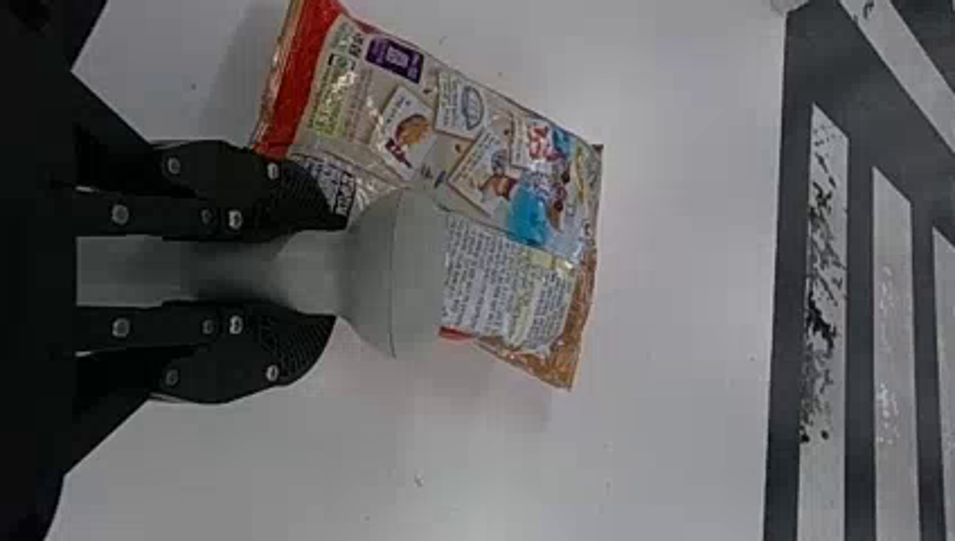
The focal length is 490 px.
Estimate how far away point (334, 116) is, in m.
0.240
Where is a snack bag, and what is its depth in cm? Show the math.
Position in the image: (386, 120)
Edge pixels: (265, 97), (593, 282)
Size in pixels = sqrt((593 - 265)^2 + (282 - 97)^2) = 377 px
Physical size ≈ 20.9 cm
Distance = focal length * physical size / size in pixels = 490 * 20.9 / 377 = 27.2 cm
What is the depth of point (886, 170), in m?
2.884
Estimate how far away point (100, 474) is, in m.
0.205
